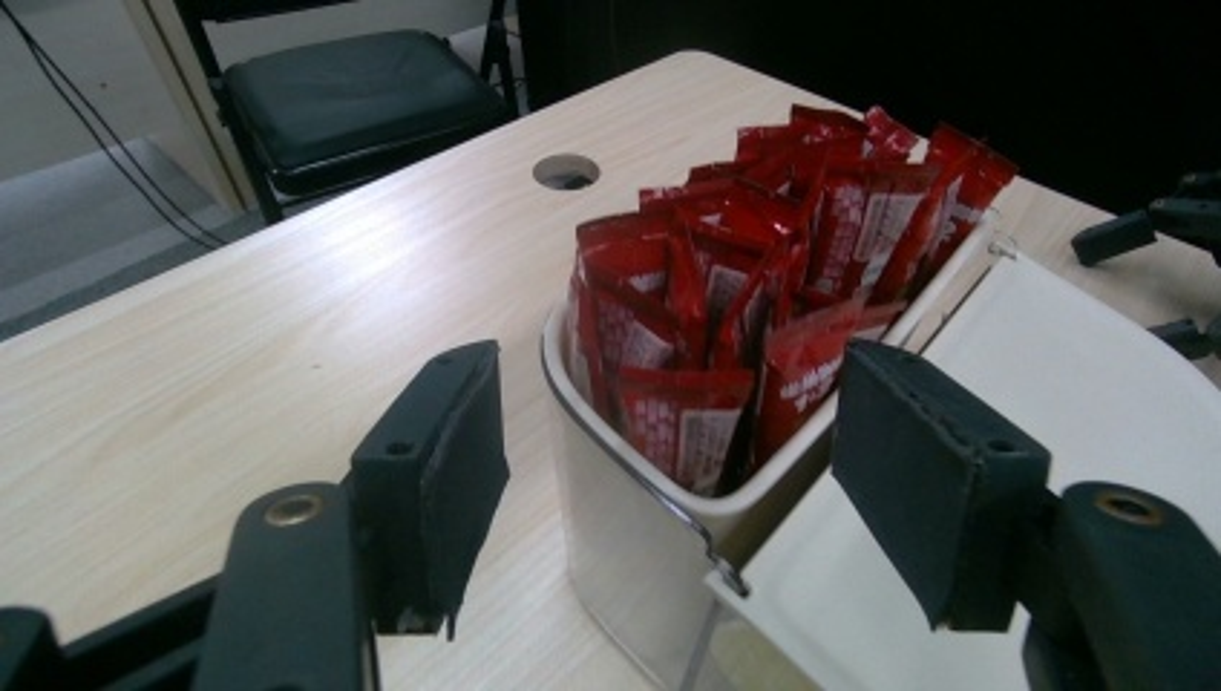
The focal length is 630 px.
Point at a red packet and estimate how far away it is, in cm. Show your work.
Pixel: (681, 404)
Edge pixels: (626, 431), (732, 431)
Apparent size = 732 − 626 = 106 px
Physical size ≈ 2.4 cm
Depth = focal length × physical size ÷ apparent size = 630 × 2.4 ÷ 106 = 14.3 cm
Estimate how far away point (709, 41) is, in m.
1.306
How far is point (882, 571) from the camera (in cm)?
13.9
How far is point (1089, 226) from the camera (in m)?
0.442
